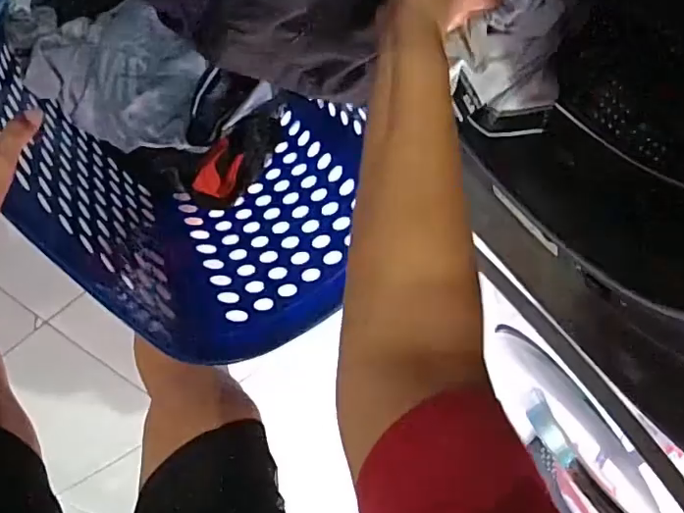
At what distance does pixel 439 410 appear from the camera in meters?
0.280

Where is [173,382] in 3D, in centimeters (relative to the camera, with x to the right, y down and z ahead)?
(-17.1, 13.5, 60.9)

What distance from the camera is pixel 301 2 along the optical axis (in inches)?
16.30

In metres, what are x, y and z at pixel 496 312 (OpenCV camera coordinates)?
(0.259, 0.094, 0.977)

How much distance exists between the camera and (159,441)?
575mm

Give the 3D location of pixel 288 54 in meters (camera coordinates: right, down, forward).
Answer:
(-0.038, -0.154, 0.447)

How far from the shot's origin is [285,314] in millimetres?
641

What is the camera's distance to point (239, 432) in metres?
0.582

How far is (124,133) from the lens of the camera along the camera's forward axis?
680mm

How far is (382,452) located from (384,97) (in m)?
0.203

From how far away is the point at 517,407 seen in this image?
1.032 meters

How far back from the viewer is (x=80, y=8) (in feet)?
2.003

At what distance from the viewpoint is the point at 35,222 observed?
0.458m
